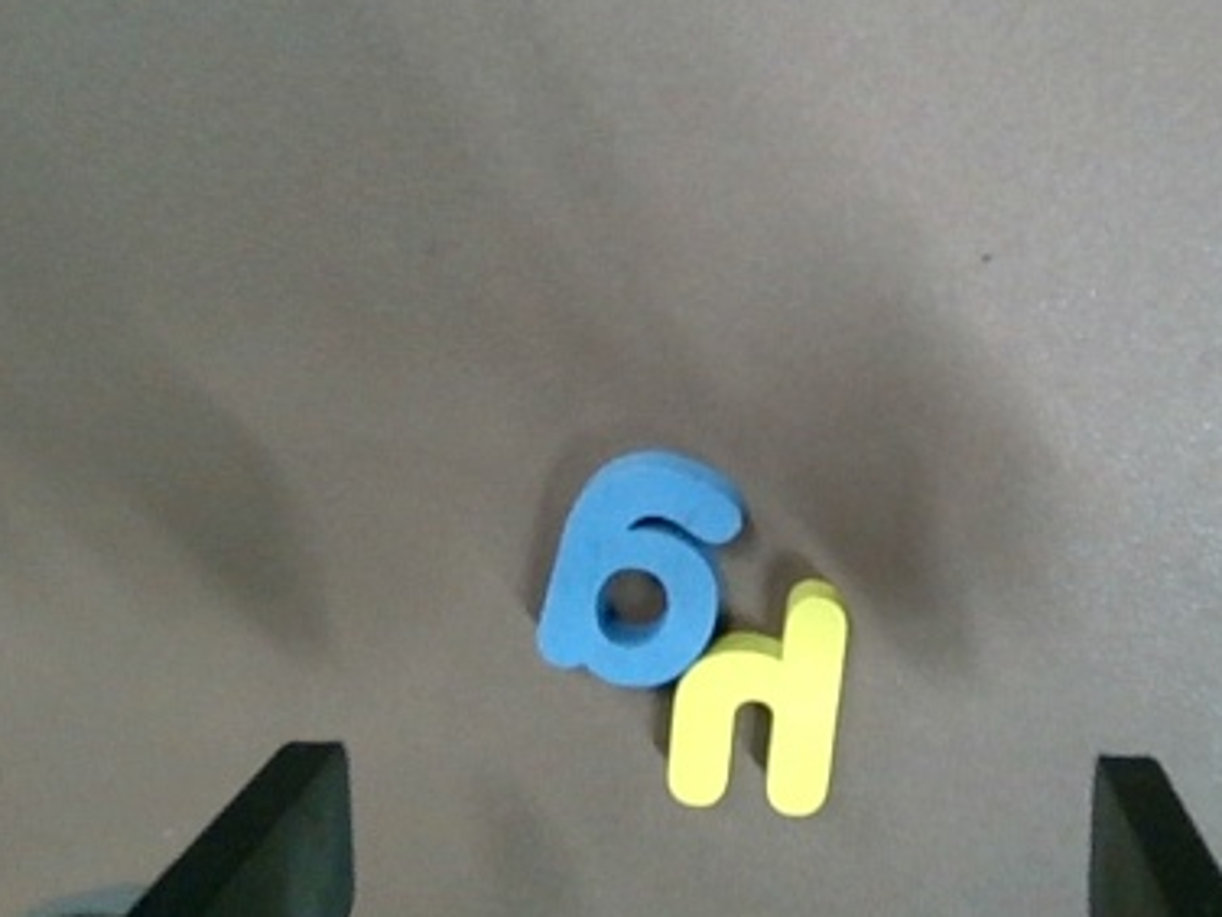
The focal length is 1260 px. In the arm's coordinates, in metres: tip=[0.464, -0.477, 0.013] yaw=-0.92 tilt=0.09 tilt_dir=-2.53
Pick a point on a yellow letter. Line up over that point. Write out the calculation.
Yellow letter: at (788, 674)
Going straight down, the gripper lands at: (729, 772)
Offset right in the picture ~ 0.009 m
Offset up in the picture ~ 0.015 m
Picture right, in the arm's axes = (cos(yaw), sin(yaw)) = (cos(-0.92), sin(-0.92)) = (0.606, -0.796)
Picture up, in the arm's axes = (-sin(yaw), cos(yaw)) = (0.796, 0.606)
Move = offset right * picture right + offset up * picture up = 0.009 * (0.606, -0.796) + 0.015 * (0.796, 0.606) = (0.017, 0.002) m
Target = tip + move = (0.464, -0.477) + (0.017, 0.002) = (0.481, -0.475) m
Length of the move = sqrt(0.017**2 + 0.002**2) = 0.017 m
Lined up to begin with (within 0.02 m)? 0.017 < 0.02, so yes
